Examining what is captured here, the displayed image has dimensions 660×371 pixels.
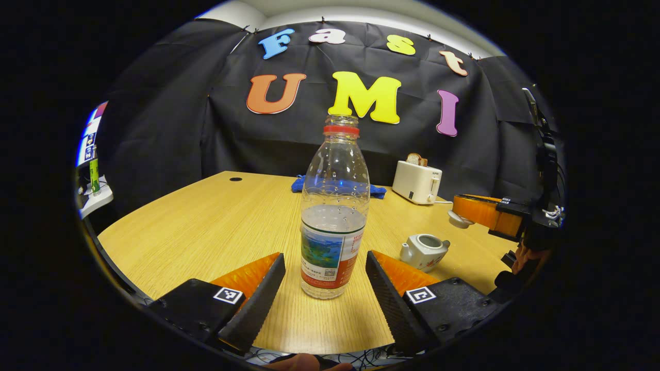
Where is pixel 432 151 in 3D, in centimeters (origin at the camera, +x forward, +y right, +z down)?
(68.4, 51.2, -21.0)

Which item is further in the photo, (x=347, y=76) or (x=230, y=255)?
(x=347, y=76)

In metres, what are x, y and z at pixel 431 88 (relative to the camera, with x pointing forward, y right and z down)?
(0.576, 0.531, -0.595)

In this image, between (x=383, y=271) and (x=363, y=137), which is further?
(x=363, y=137)

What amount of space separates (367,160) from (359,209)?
0.59 meters

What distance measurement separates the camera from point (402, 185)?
58.0 cm

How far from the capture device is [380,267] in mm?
112

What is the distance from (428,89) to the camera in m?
0.58

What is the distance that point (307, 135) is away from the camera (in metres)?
0.65

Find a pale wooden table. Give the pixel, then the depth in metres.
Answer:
[206, 226], 0.238 metres

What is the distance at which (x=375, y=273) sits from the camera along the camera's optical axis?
0.12 metres

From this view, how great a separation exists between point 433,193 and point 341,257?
20.52 inches

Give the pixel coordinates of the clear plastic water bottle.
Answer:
(334,216)

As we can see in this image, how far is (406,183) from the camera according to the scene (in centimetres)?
55.7

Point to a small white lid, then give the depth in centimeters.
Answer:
[458,219], 15.5 centimeters

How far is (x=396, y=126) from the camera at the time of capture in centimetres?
63.6

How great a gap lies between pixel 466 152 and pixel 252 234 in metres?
1.01

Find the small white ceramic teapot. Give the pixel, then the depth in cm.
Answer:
(424, 251), 16.6 cm

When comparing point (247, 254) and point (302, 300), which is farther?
point (247, 254)

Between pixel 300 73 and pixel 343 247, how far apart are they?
0.82 metres

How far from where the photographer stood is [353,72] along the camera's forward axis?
22.48 inches
